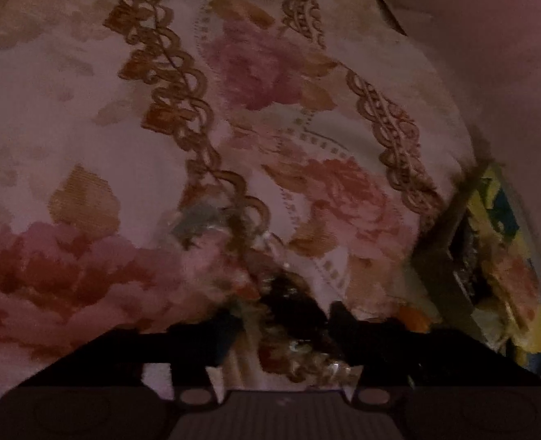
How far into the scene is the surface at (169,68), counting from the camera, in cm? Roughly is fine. approximately 17 cm
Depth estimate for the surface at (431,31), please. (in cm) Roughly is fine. approximately 41 cm
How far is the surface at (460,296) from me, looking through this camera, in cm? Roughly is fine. approximately 21 cm
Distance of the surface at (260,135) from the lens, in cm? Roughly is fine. approximately 20 cm
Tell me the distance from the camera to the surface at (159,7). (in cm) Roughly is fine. approximately 17 cm
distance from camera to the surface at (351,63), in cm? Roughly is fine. approximately 25 cm
